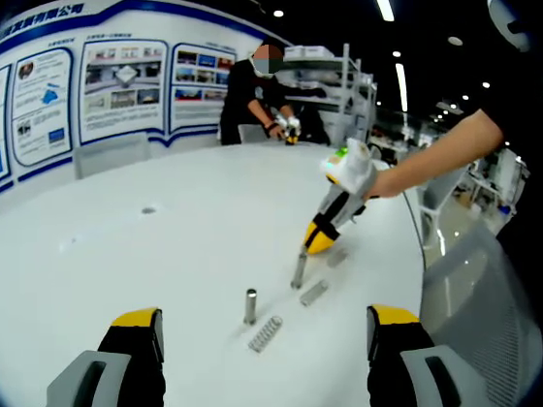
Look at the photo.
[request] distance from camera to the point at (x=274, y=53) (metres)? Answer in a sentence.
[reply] From the viewpoint of this photo, the point at (x=274, y=53) is 1.226 metres away.
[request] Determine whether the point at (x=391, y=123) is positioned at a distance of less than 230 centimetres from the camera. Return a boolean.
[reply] false
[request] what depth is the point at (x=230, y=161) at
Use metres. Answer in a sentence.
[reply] In camera coordinates, the point at (x=230, y=161) has a depth of 0.955 metres.
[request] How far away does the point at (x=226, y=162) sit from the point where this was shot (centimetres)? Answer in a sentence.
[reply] The z-distance from the camera to the point at (x=226, y=162) is 93.3 centimetres.
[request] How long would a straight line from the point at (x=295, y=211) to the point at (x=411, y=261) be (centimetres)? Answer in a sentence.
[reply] distance from the point at (x=295, y=211) to the point at (x=411, y=261) is roughly 31.1 centimetres
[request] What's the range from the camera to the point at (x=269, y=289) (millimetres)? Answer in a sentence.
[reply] The point at (x=269, y=289) sits 285 millimetres from the camera.
